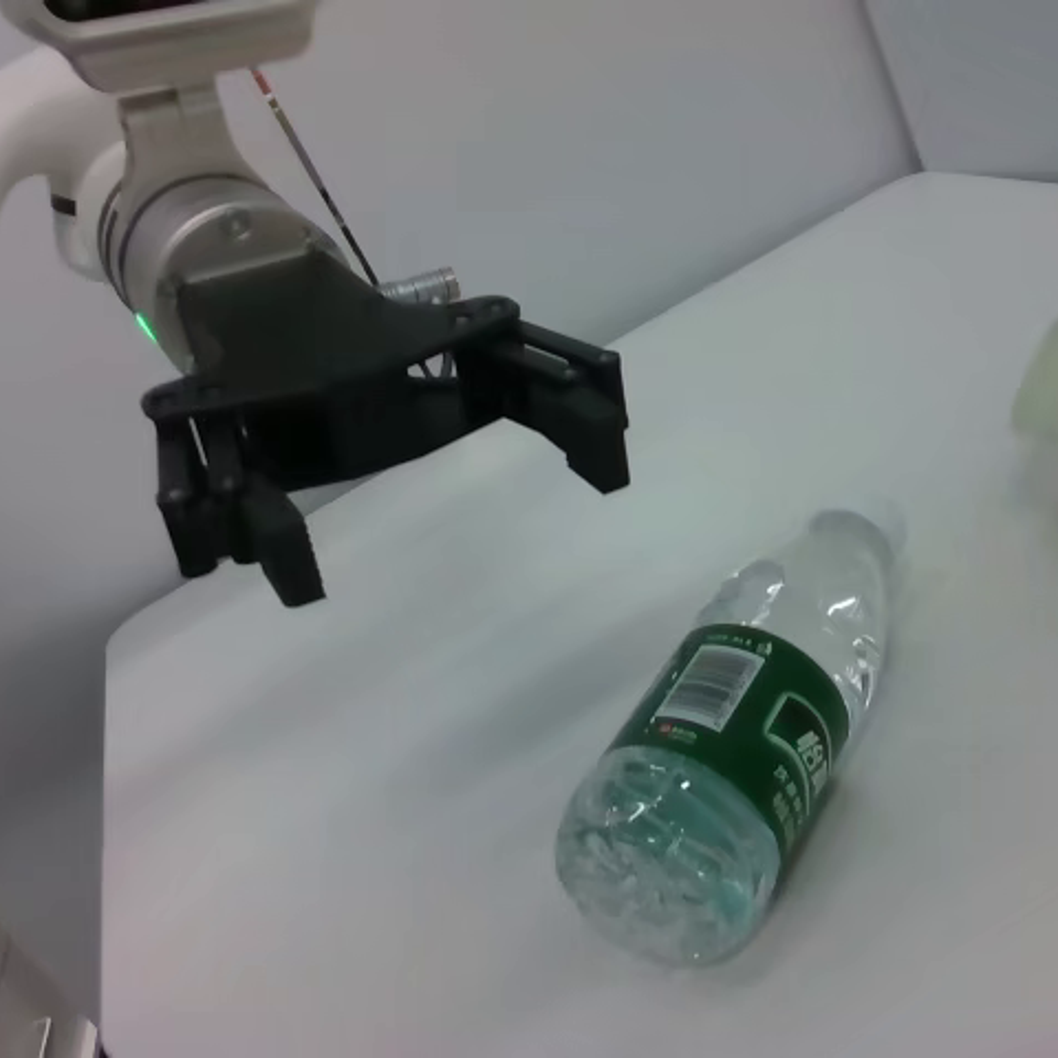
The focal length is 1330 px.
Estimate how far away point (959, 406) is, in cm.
58.2
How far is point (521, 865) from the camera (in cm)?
44.0
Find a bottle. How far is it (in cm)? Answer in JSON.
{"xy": [679, 832], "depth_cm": 34.2}
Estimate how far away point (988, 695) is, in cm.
41.4
